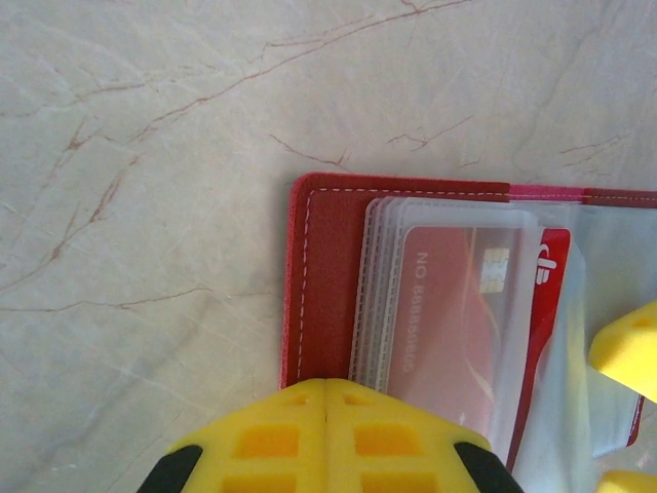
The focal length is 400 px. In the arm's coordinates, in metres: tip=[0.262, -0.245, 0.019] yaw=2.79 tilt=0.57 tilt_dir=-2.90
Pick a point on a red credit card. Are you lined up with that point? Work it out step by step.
Red credit card: at (453, 308)
Where the gripper would land: (319, 394)
Error right in the picture: about 0.036 m
Error up in the picture: about 0.018 m
Picture right, in the arm's axes = (cos(yaw), sin(yaw)) = (cos(2.79), sin(2.79)) = (-0.939, 0.344)
Picture up, in the arm's axes = (-sin(yaw), cos(yaw)) = (-0.344, -0.939)
Move = error right * picture right + error up * picture up = 0.036 * (-0.939, 0.344) + 0.018 * (-0.344, -0.939) = (-0.040, -0.005) m
Target = tip + move = (0.262, -0.245) + (-0.040, -0.005) = (0.222, -0.250) m
Distance to move = sqrt((-0.040)^2 + (-0.005)^2) = 0.040 m
Lined up (within 0.02 m)? 0.040 >= 0.02, so no
